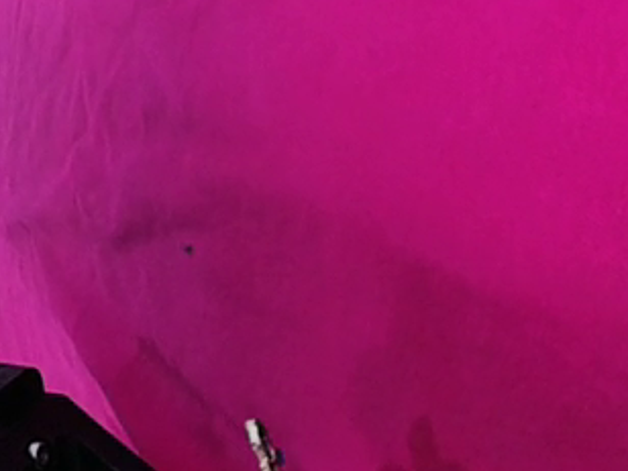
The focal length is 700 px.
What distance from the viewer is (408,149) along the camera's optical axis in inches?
4.34

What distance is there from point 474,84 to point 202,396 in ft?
0.363

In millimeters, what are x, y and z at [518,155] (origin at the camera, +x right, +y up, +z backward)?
(28, 11, -93)

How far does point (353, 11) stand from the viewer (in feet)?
0.390

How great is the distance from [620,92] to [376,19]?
0.159ft

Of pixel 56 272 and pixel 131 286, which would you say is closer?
pixel 131 286

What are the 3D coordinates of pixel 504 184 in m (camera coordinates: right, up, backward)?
(0.027, 0.007, -0.095)

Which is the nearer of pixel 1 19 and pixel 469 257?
pixel 469 257

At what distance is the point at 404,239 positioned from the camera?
113 millimetres

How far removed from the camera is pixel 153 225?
0.623 feet

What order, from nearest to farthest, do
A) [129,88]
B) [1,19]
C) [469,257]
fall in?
1. [469,257]
2. [129,88]
3. [1,19]

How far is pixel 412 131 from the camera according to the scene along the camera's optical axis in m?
0.110

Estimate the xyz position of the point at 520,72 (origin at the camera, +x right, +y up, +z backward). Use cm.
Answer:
(2.9, 2.3, -9.2)

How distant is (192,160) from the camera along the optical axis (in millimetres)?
170

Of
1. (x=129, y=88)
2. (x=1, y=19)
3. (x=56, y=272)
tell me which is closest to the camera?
(x=129, y=88)

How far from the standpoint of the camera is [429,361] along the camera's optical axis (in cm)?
10.9

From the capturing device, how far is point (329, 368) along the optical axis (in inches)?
5.13

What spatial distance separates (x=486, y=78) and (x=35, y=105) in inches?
9.82

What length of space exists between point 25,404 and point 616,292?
0.466 feet

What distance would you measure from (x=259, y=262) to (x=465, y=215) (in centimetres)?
5.8

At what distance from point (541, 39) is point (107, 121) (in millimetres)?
162

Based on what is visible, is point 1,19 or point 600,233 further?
point 1,19

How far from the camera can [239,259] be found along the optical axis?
0.155 meters
